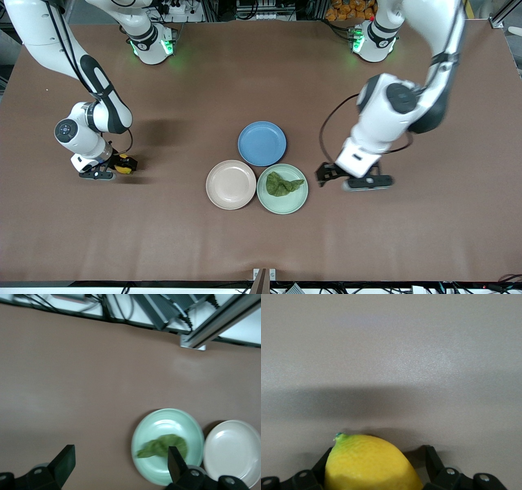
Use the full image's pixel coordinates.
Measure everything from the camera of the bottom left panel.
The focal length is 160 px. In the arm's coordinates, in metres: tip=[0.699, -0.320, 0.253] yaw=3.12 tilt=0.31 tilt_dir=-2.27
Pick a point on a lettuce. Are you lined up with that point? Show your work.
Lettuce: at (163, 445)
Where the gripper would land: (109, 432)
Error right in the picture ≈ 0.141 m
Error up in the picture ≈ -0.038 m
Picture right, in the arm's axes = (cos(yaw), sin(yaw)) = (cos(3.12), sin(3.12)) = (-1.000, 0.022)
Picture up, in the arm's axes = (-sin(yaw), cos(yaw)) = (-0.022, -1.000)
Move = error right × picture right + error up × picture up = 0.141 × (-1.000, 0.022) + (-0.038) × (-0.022, -1.000) = (-0.140, 0.041) m
Goal = tip + move = (0.699, -0.320) + (-0.140, 0.041) = (0.559, -0.279) m
Distance to move = √((-0.140)² + 0.041²) = 0.146 m
Lined up (within 0.02 m)? 0.146 ≥ 0.02, so no
